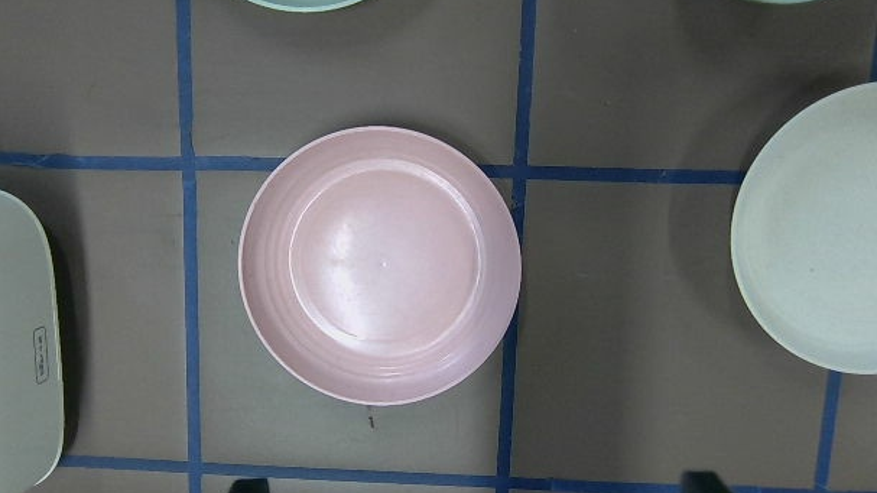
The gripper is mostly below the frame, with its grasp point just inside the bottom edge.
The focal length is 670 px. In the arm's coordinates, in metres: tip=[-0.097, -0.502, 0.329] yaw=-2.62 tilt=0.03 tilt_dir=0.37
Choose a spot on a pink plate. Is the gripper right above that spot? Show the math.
Pink plate: at (377, 263)
Going straight down, the gripper lands at: (452, 277)
Offset right in the picture ≈ -0.055 m
Offset up in the picture ≈ 0.011 m
Picture right, in the arm's axes = (cos(yaw), sin(yaw)) = (cos(-2.62), sin(-2.62)) = (-0.867, -0.498)
Picture up, in the arm's axes = (-sin(yaw), cos(yaw)) = (0.498, -0.867)
Move = offset right × picture right + offset up × picture up = -0.055 × (-0.867, -0.498) + 0.011 × (0.498, -0.867) = (0.053, 0.018) m
New position = tip + move = (-0.097, -0.502) + (0.053, 0.018) = (-0.044, -0.484) m
Distance to move = √(0.053² + 0.018²) = 0.056 m
Lined up (within 0.02 m)? 0.056 ≥ 0.02, so no
